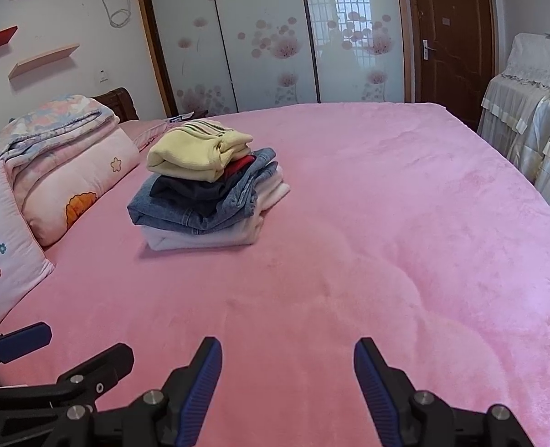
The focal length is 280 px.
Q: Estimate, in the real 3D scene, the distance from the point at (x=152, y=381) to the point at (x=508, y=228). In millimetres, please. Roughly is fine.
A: 676
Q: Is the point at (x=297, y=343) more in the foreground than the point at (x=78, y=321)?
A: Yes
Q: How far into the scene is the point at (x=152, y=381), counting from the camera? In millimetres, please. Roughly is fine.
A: 304
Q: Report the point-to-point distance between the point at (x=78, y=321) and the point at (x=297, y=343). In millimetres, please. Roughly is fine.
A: 422
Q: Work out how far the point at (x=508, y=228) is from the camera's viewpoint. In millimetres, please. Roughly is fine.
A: 414
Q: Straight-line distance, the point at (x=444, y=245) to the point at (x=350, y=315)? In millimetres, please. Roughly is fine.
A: 226
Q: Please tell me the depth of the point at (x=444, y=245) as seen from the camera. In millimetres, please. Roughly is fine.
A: 417
